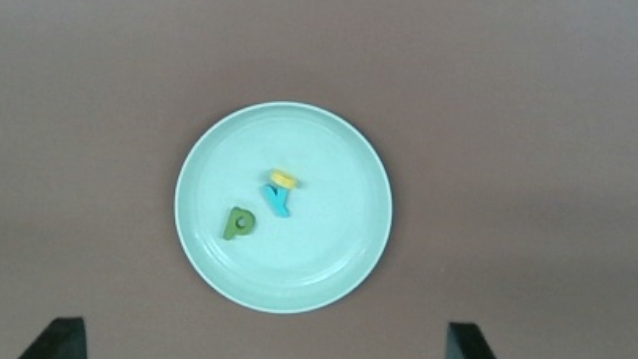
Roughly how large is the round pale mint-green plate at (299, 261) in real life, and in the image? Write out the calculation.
True size ≈ 19.7 cm
Edges: (176, 207), (390, 207)
Size in pixels = 390 − 176 = 214 px
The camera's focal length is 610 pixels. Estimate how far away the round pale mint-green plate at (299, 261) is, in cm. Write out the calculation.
Depth = focal length × true size ÷ size in pixels = 610 × 19.7 ÷ 214 = 56.2 cm
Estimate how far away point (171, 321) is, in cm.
59.9
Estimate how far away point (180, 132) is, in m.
0.57
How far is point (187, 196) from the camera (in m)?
0.56
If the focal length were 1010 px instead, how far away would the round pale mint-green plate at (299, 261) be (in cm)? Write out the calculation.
Depth = focal length × true size ÷ size in pixels = 1010 × 19.7 ÷ 214 = 93.0 cm
